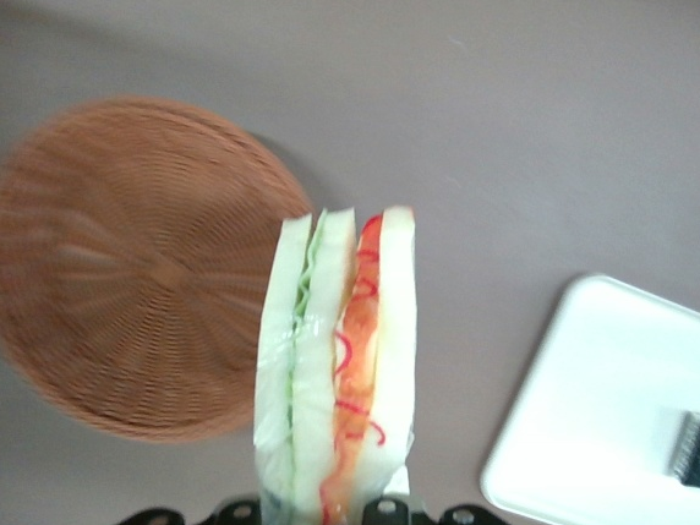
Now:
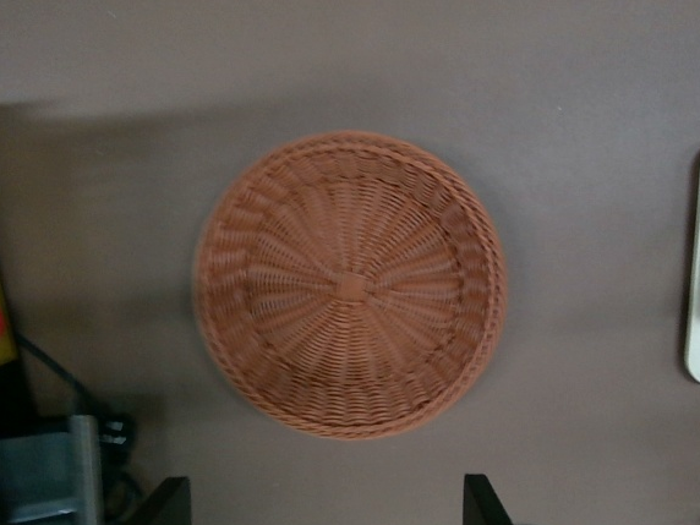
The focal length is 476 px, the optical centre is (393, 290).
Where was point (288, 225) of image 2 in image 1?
[124, 183]
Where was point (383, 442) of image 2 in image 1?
[153, 440]
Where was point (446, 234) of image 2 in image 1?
hidden
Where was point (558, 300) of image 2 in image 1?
hidden
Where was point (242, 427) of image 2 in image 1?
[4, 371]
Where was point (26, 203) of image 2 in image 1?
out of view
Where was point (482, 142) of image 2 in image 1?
[363, 181]
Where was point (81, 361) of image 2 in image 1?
out of view
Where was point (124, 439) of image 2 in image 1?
out of view
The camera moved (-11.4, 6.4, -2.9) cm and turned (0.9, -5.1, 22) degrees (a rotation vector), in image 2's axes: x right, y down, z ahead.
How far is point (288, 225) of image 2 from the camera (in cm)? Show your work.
Same point in image 1: (124, 183)
Lens distortion: small
Without the rotation = (124, 183) rotated by (-0.9, 5.1, -22) degrees = (159, 291)
Disparity in x = 159 - 288 = -129 px
Pixels from centre = 159 - 393 = -234 px
Depth = (focal length · move right - pixels from centre · move ahead) / disparity = (476 · (-11.4) - (-234) · (-2.9)) / (-129) = (-5426.4 - 678.6) / (-129) = -6105 / (-129) = 47.3 cm
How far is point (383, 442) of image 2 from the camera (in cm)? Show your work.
Same point in image 1: (153, 440)
Lens distortion: small
Without the rotation = (153, 440) rotated by (-0.9, 5.1, -22) degrees = (273, 512)
Disparity in x = 273 - 383 = -110 px
Pixels from centre = 273 - 393 = -120 px
Depth = (focal length · move right - pixels from centre · move ahead) / disparity = (476 · (-11.4) - (-120) · (-2.9)) / (-110) = (-5426.4 - 348) / (-110) = -5774.4 / (-110) = 52.5 cm
